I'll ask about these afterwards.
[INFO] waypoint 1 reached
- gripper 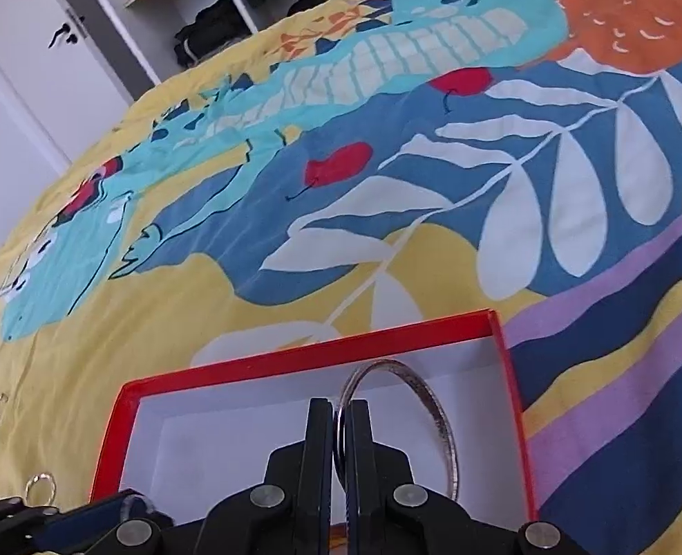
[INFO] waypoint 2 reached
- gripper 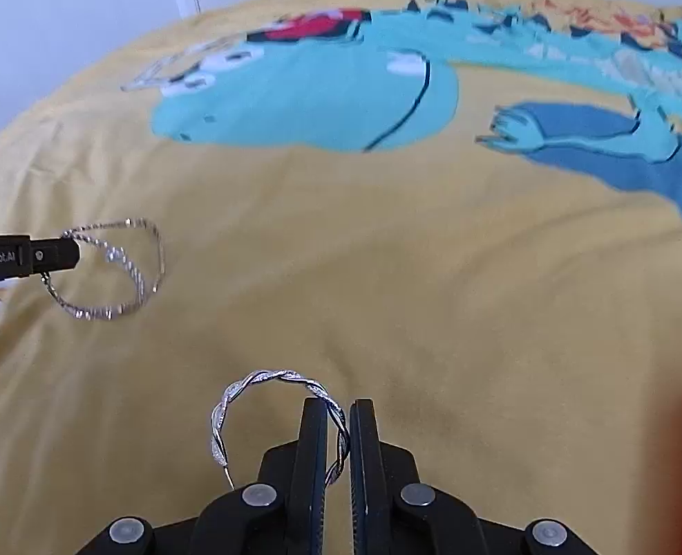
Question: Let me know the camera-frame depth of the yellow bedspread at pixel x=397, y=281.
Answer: 0.204 m

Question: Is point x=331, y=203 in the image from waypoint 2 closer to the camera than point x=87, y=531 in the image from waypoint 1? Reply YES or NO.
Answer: NO

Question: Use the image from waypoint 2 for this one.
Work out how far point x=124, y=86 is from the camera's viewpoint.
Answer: 0.517 m

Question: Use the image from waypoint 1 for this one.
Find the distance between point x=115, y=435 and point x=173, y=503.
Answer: 0.050 m

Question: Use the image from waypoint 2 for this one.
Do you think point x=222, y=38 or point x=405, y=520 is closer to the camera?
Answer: point x=405, y=520

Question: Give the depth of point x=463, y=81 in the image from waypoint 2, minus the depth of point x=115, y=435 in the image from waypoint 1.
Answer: 0.157 m

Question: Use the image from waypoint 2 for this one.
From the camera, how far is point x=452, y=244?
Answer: 0.215 m

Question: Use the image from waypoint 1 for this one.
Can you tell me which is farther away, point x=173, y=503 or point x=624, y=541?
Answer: point x=173, y=503

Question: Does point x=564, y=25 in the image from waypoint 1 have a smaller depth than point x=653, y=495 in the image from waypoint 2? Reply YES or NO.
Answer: NO

